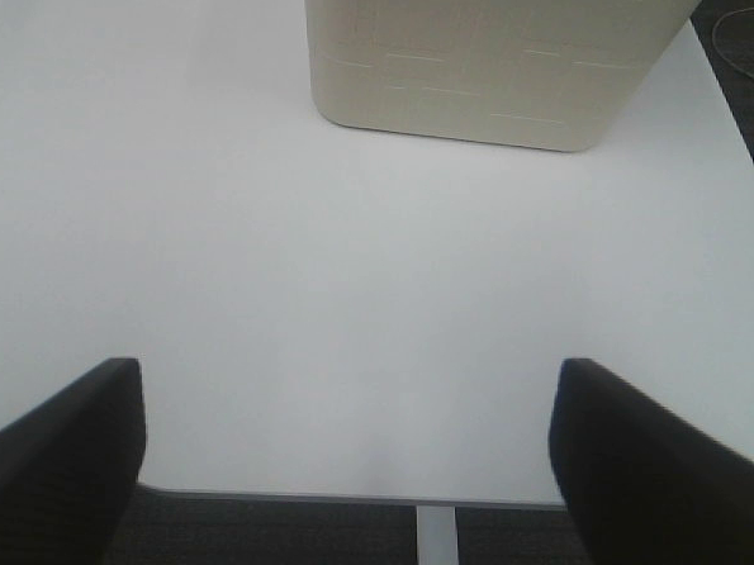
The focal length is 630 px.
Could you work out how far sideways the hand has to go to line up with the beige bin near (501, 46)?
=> Right 9.7 centimetres
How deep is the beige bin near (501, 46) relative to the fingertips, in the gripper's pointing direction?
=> 29.4 centimetres
